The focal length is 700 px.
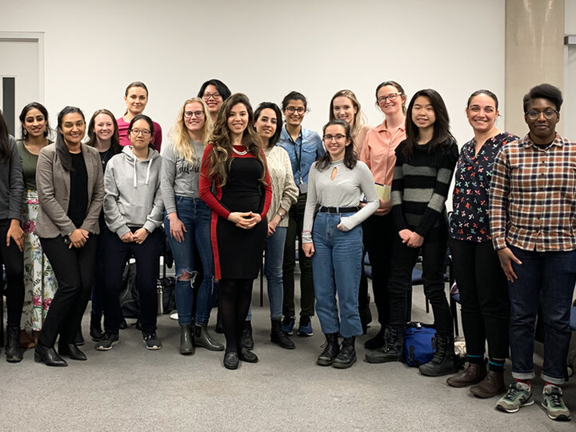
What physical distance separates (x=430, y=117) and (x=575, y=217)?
3.28 ft

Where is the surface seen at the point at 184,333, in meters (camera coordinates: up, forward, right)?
(-0.73, 4.30, -0.64)

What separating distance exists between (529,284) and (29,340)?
116 inches

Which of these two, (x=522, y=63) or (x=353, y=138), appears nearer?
(x=353, y=138)

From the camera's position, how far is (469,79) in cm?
758

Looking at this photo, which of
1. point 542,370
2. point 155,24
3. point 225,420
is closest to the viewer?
point 225,420

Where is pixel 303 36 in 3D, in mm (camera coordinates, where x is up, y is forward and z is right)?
(1871, 7334, 157)

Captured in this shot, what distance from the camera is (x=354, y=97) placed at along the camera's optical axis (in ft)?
15.8

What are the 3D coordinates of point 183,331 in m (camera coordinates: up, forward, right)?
(-0.72, 4.31, -0.65)

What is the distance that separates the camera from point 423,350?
4048mm

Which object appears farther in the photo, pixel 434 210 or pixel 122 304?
pixel 122 304

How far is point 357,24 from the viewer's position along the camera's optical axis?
7.40 m

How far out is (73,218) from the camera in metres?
3.95

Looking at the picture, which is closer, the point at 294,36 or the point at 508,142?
the point at 508,142

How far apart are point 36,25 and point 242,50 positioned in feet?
6.95

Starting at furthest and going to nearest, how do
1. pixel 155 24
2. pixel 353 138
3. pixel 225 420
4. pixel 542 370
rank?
1. pixel 155 24
2. pixel 353 138
3. pixel 542 370
4. pixel 225 420

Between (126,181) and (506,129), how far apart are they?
485 cm

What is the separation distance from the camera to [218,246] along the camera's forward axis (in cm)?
392

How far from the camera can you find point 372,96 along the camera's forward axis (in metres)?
7.50

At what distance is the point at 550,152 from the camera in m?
3.16

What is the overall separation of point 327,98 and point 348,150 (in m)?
3.49

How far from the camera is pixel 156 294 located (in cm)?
432

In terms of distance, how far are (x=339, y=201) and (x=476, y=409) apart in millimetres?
1295
